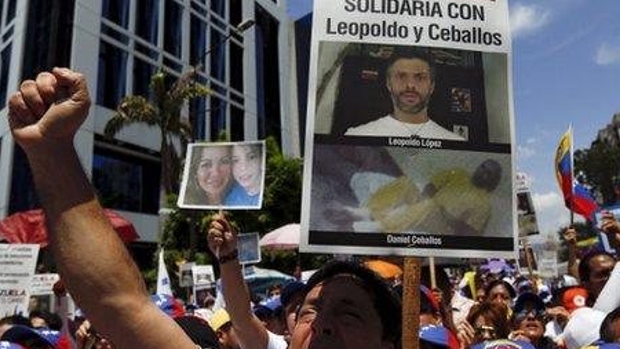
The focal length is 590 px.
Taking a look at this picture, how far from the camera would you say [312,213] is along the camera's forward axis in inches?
99.6

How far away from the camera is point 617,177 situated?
59442 millimetres

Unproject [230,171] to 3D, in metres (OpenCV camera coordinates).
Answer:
(-0.60, -0.02, 4.51)

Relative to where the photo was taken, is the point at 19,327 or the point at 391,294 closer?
the point at 391,294

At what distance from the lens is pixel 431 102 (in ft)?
8.94

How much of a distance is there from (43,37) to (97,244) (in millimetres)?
28888

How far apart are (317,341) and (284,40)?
45312 millimetres

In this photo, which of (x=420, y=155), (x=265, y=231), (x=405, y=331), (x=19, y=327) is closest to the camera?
(x=405, y=331)

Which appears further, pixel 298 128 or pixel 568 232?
pixel 298 128

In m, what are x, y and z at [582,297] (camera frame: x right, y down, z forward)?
(2.38, 1.07, 5.17)

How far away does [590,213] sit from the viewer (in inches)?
318

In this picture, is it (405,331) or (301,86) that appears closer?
(405,331)

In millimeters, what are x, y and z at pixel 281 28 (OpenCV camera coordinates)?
(-2191, -11390, 46257)

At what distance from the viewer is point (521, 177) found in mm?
9242

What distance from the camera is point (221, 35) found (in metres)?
38.6

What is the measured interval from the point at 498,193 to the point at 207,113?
108ft

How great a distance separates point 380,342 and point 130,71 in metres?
30.3

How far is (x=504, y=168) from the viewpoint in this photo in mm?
2746

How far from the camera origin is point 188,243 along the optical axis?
25410 millimetres

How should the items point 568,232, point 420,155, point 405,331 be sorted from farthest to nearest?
1. point 568,232
2. point 420,155
3. point 405,331

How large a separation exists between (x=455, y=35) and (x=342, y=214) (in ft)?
3.52

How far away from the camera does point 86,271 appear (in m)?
1.44

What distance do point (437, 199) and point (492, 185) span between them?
28 cm
